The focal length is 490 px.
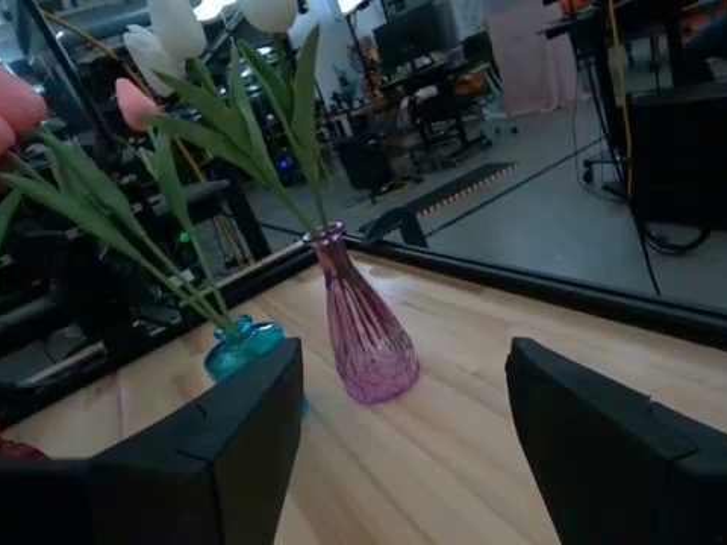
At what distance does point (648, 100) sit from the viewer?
2071 mm

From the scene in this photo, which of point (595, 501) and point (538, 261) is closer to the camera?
point (595, 501)

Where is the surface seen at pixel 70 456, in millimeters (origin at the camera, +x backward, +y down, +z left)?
(-497, 189, 301)

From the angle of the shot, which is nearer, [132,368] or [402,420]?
[402,420]

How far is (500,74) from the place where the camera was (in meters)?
5.036

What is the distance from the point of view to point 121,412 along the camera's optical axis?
54.4 cm

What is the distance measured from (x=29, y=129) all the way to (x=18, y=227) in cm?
20.8

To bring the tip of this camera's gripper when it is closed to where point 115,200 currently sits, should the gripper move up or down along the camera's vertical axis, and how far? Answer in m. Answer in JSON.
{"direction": "up", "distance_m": 0.073}

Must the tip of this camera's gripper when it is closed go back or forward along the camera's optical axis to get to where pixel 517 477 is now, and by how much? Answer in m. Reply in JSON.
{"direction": "forward", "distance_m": 0.169}

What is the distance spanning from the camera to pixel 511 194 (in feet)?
10.925

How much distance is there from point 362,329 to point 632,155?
220.3 centimetres

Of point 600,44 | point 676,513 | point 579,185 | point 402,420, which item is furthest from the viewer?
point 579,185

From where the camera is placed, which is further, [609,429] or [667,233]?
[667,233]

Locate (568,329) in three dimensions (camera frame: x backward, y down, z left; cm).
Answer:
(-38.8, 4.5, -16.4)

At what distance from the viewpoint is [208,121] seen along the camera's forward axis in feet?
1.130

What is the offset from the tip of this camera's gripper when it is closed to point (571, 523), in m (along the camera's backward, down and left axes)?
(0.030, 0.022, -0.024)

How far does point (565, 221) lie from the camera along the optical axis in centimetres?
263.6

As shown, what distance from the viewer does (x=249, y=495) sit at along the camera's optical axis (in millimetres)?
70

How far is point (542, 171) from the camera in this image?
3.547 metres

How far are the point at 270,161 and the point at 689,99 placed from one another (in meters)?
2.130

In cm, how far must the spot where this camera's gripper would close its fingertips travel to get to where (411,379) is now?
30.1

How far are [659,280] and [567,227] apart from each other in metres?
0.757

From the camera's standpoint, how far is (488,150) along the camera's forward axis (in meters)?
4.721

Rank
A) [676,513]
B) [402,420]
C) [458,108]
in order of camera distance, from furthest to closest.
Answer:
[458,108]
[402,420]
[676,513]

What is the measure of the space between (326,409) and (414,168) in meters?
4.644

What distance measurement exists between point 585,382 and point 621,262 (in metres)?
2.232

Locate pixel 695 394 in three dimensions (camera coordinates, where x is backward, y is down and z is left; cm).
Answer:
(-28.5, 7.2, -19.6)
